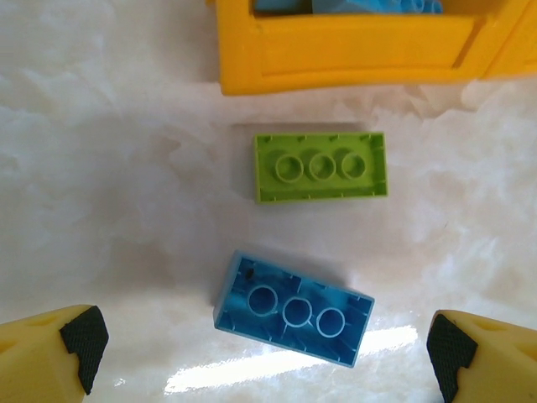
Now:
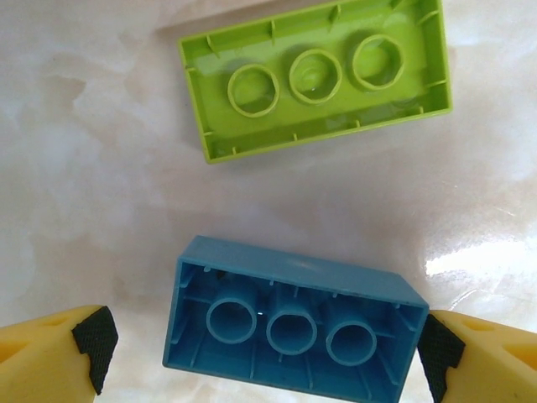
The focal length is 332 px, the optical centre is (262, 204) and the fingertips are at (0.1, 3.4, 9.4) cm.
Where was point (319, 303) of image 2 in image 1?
[311, 295]
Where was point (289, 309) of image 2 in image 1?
[297, 296]
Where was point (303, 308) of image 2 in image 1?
[305, 296]
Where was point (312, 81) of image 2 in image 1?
[317, 169]
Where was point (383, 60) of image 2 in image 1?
[354, 165]
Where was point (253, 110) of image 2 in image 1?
[287, 178]
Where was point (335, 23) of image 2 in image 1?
[333, 142]
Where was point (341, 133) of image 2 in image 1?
[332, 198]
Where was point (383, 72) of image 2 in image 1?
[353, 171]
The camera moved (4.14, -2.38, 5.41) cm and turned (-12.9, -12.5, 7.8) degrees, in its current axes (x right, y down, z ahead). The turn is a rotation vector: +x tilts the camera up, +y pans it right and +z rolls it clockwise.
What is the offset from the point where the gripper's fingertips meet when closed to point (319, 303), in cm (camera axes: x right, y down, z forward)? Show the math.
Same point in image 1: (311, 295)
Lens distortion: small
Without the rotation = (311, 295) rotated by (12.9, 12.5, -7.8) degrees = (393, 208)
Parallax in y = 208 − 303 = -95 px
Pixels from centre = 208 − 204 = 4 px
Depth = (focal length × move down − pixels from centre × move ahead) / parallax = (332 × (-2.38) − 4 × 5.41) / (-95) = (-790.16 − 21.64) / (-95) = -811.8 / (-95) = 8.5 cm
Right of the camera = (x − centre x) × depth / focal length = (319 − 262) × 8.5 / 332 = 1.5 cm
Down from the camera = (y − centre y) × depth / focal length = (303 − 204) × 8.5 / 332 = 2.5 cm
Offset = (right, down, depth) − fingertips = (1.5, 2.5, 8.5) − (0.1, 3.4, 9.4) = (1.4, -0.9, -0.9) cm
Is that point where the fingertips would close? maybe
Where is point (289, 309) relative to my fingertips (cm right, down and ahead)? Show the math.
Same point in image 1: (297, 296)
Lens distortion: small
Without the rotation = (297, 296) rotated by (12.9, 12.5, -7.8) degrees = (378, 211)
Parallax in y = 211 − 309 = -98 px
Pixels from centre = 211 − 204 = 7 px
Depth = (focal length × move down − pixels from centre × move ahead) / parallax = (332 × (-2.38) − 7 × 5.41) / (-98) = (-790.16 − 37.87) / (-98) = -828.03 / (-98) = 8.4 cm
Right of the camera = (x − centre x) × depth / focal length = (289 − 262) × 8.4 / 332 = 0.7 cm
Down from the camera = (y − centre y) × depth / focal length = (309 − 204) × 8.4 / 332 = 2.7 cm
Offset = (right, down, depth) − fingertips = (0.7, 2.7, 8.4) − (0.1, 3.4, 9.4) = (0.6, -0.7, -1.0) cm
Is that point where the fingertips would close? maybe
